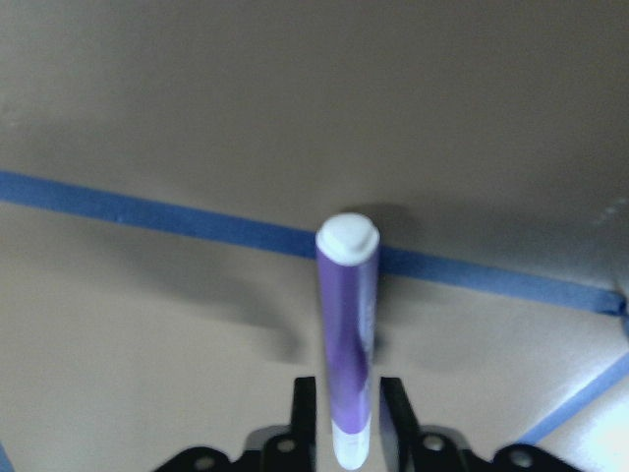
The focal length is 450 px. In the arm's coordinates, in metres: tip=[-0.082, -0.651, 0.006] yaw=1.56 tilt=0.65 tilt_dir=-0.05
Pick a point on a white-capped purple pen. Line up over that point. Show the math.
White-capped purple pen: pixel (346, 333)
Going straight down, the gripper lands at: (352, 401)
Gap right in the image ≈ -0.003 m
Gap up in the image ≈ 0.042 m
Image right, in the arm's axes = (cos(yaw), sin(yaw)) = (cos(1.56), sin(1.56)) = (0.011, 1.000)
Image up, in the arm's axes = (-sin(yaw), cos(yaw)) = (-1.000, 0.011)
Move = gap right × image right + gap up × image up = -0.003 × (0.011, 1.000) + 0.042 × (-1.000, 0.011) = (-0.042, -0.003) m
New position = tip + move = (-0.082, -0.651) + (-0.042, -0.003) = (-0.124, -0.654) m
Distance to move = √((-0.042)² + (-0.003)²) = 0.042 m
Lined up to begin with (within 0.02 m)? 0.042 ≥ 0.02, so no
